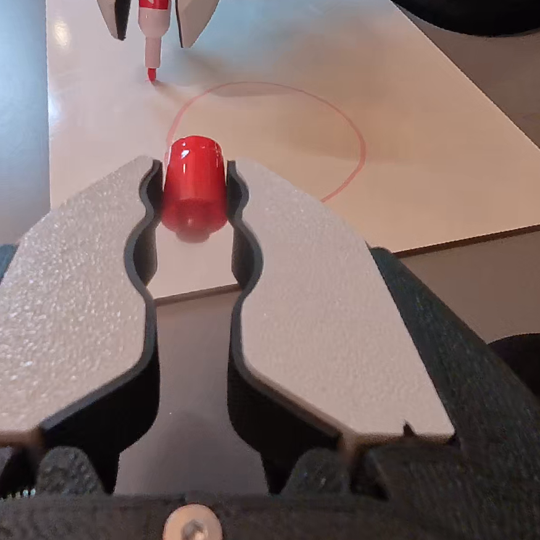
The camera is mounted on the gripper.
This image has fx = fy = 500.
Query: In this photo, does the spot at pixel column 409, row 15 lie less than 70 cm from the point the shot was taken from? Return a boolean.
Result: true
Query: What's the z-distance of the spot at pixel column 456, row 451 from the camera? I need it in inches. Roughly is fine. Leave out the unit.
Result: 3
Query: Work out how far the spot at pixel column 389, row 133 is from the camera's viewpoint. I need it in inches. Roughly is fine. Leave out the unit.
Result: 10
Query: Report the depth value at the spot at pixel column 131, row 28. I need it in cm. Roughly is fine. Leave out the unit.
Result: 29
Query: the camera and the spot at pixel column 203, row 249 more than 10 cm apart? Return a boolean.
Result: true
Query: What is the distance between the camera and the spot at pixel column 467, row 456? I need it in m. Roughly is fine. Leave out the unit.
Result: 0.07
